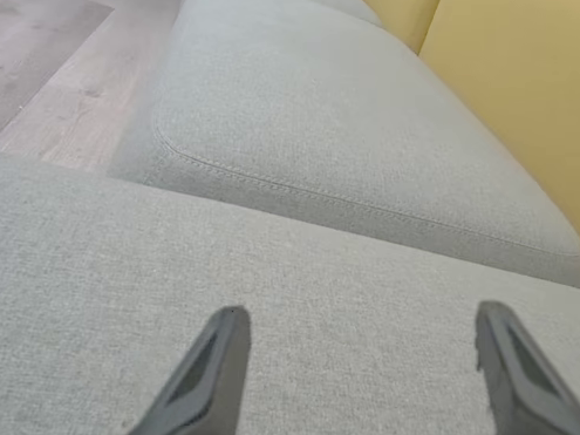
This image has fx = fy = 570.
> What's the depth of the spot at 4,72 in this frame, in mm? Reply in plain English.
From the lens, the spot at 4,72 is about 1448 mm away.
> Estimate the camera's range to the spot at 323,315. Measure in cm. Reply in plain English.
The spot at 323,315 sits 31.1 cm from the camera.
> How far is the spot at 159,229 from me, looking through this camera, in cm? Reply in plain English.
The spot at 159,229 appears at a camera distance of 35.5 cm.
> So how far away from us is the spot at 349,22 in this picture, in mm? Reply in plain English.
The z-distance from the camera to the spot at 349,22 is 1321 mm.
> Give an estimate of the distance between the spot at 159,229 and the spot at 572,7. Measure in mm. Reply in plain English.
The direct distance between the spot at 159,229 and the spot at 572,7 works out to 867 mm.
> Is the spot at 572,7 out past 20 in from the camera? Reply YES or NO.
YES
